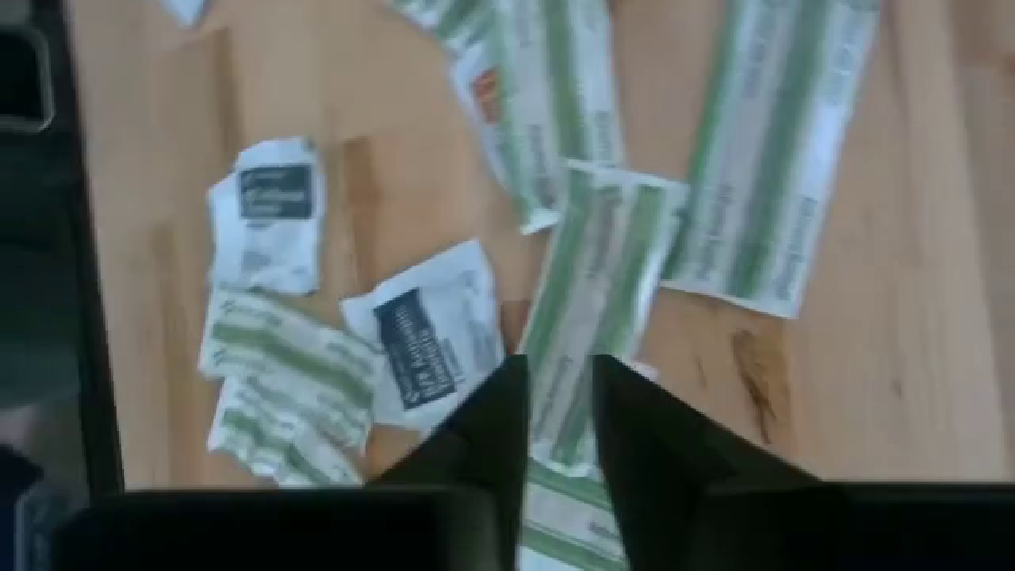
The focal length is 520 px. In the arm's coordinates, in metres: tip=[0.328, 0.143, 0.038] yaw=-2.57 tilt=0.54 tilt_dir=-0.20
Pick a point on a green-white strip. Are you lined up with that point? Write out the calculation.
Green-white strip: pixel (590, 278)
Going straight down, the gripper lands at: (613, 350)
Offset right in the picture ≈ -0.006 m
Offset up in the picture ≈ 0.020 m
Picture right, in the arm's axes = (cos(yaw), sin(yaw)) = (cos(-2.57), sin(-2.57)) = (-0.841, -0.541)
Picture up, in the arm's axes = (-sin(yaw), cos(yaw)) = (0.541, -0.841)
Move = offset right · picture right + offset up · picture up = -0.006 · (-0.841, -0.541) + 0.020 · (0.541, -0.841) = (0.016, -0.014) m
Target = tip + move = (0.328, 0.143) + (0.016, -0.014) = (0.344, 0.129) m
Distance to move = √(0.016² + (-0.014)²) = 0.021 m
Lined up (within 0.02 m)? 0.021 ≥ 0.02, so no
